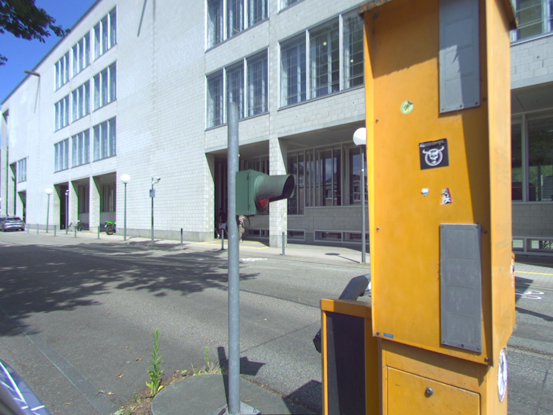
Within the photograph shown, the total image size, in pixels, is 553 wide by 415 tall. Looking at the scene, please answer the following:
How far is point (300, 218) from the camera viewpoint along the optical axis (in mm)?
17491

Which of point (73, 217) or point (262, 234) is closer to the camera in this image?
point (262, 234)

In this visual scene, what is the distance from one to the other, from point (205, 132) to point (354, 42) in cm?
1838

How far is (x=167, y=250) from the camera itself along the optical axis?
1471 cm

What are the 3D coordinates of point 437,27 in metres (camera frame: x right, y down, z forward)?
(0.48, -0.52, 1.01)

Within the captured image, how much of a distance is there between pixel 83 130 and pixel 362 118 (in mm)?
35437

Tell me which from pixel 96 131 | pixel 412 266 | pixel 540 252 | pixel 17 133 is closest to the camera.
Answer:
pixel 412 266

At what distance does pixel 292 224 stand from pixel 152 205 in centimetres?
1018

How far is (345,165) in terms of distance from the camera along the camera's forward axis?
1616cm

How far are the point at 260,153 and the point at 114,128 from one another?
49.7 ft

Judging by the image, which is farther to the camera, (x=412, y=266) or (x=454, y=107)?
(x=412, y=266)

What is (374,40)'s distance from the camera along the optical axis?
1.12m

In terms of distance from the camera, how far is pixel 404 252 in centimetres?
1170

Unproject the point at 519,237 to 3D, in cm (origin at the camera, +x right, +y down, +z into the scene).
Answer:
(828, 100, 1158)

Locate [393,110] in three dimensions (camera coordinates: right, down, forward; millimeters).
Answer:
(478, -383, 1393)

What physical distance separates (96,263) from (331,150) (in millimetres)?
13448

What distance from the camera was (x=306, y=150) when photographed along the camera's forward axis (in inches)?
694

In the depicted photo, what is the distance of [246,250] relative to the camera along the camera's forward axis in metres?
14.0

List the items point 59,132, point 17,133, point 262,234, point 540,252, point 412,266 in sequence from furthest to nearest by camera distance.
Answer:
point 17,133, point 59,132, point 262,234, point 540,252, point 412,266

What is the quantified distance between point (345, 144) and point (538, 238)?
8.37 m

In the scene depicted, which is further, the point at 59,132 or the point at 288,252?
the point at 59,132

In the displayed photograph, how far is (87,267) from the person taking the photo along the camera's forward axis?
9406 mm

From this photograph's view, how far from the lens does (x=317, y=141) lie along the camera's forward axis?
16.3 metres
